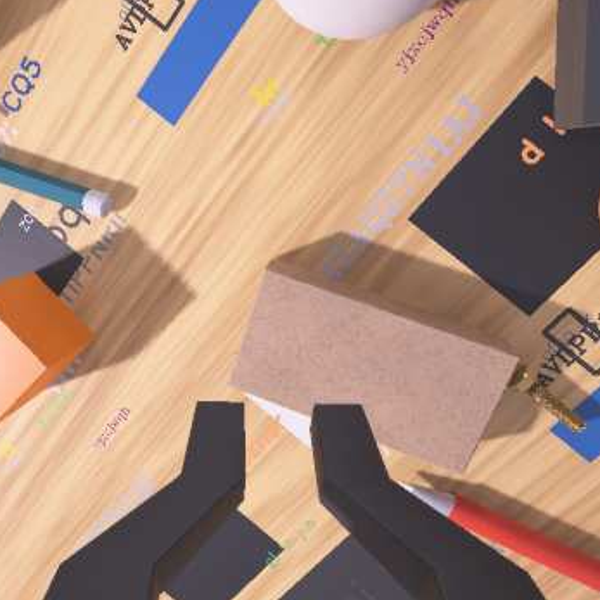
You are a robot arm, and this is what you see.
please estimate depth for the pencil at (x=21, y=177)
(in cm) 21.8 cm
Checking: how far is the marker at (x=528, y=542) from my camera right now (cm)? 23.7 cm
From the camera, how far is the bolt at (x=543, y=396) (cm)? 22.4 cm
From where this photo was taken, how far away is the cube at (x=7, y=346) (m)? 0.202 m
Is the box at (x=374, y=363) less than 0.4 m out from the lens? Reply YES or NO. YES
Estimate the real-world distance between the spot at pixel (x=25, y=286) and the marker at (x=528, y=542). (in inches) 9.4 in
